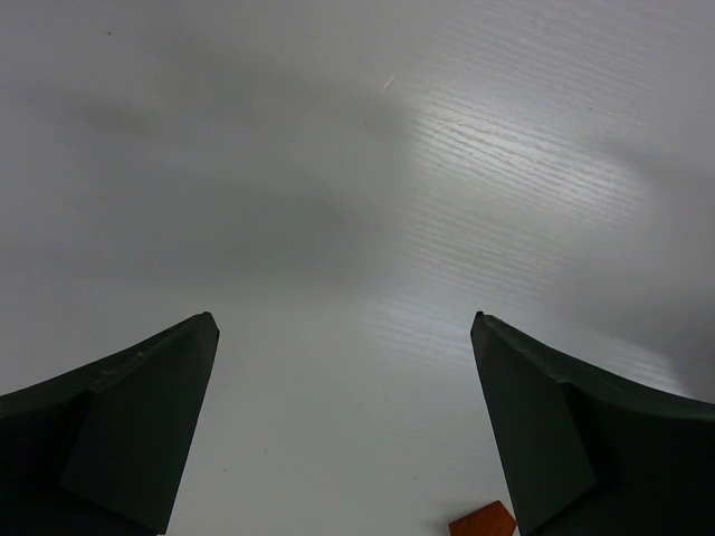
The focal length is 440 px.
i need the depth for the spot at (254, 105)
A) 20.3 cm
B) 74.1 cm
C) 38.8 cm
A)
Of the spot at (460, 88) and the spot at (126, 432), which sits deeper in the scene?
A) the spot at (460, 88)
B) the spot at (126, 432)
A)
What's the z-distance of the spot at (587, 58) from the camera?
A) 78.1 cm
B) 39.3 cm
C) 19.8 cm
C)
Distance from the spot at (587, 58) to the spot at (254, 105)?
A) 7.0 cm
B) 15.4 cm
B)
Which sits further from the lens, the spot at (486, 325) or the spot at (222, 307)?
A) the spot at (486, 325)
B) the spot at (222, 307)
B)
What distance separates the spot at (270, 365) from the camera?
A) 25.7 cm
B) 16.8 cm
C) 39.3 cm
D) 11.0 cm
A)
